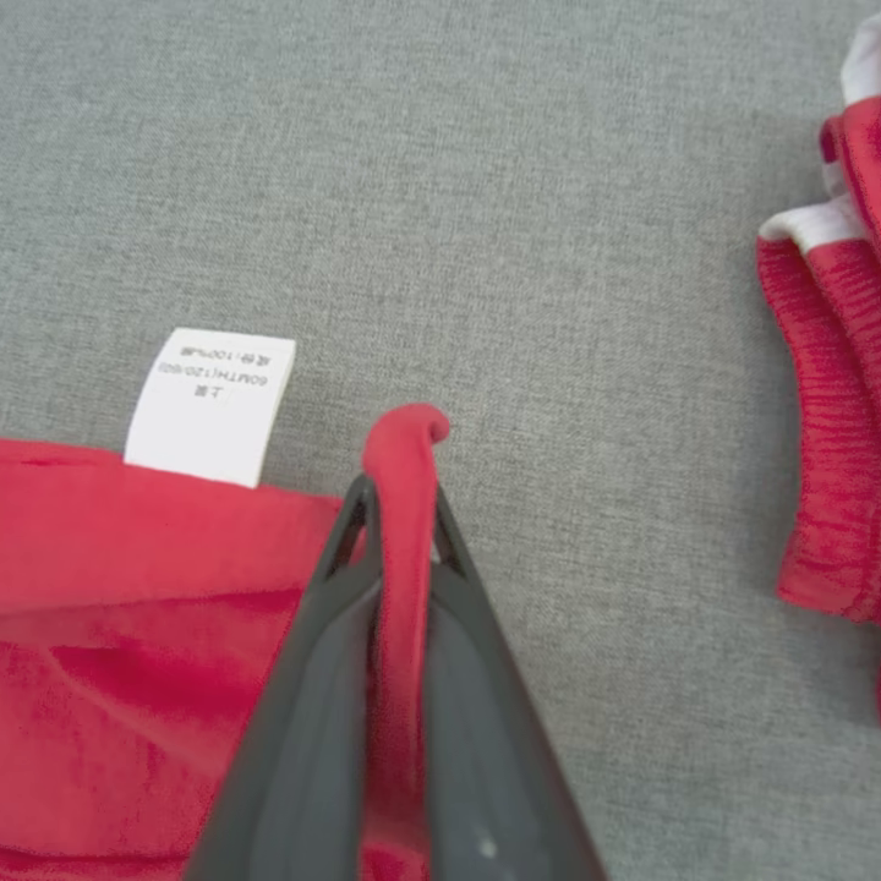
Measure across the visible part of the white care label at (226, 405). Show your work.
True size ≈ 2.6 cm
Edge pixels: (144, 384), (274, 418)
Size in pixels = √((274 - 144)² + (418 - 384)²) = 134 px
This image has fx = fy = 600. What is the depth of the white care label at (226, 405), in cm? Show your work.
Depth = focal length · true size / size in pixels = 600 · 2.6 / 134 = 11.6 cm
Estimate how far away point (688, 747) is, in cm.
13.9
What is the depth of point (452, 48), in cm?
18.9
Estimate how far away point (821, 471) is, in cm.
12.5
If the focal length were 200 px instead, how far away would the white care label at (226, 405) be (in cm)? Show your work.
Depth = focal length · true size / size in pixels = 200 · 2.6 / 134 = 3.9 cm
